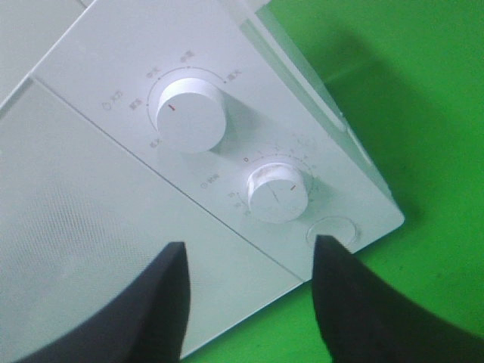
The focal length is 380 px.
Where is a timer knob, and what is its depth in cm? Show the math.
Pixel: (190, 115)
Edges: (191, 78), (191, 153)
Apparent size = 153 - 78 = 75 px
Real size ≈ 4.0 cm
Distance from the camera = focal length · real size / apparent size = 380 · 4.0 / 75 = 20.3 cm
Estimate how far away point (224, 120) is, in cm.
19.5
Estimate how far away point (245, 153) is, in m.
0.226
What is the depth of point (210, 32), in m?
0.187
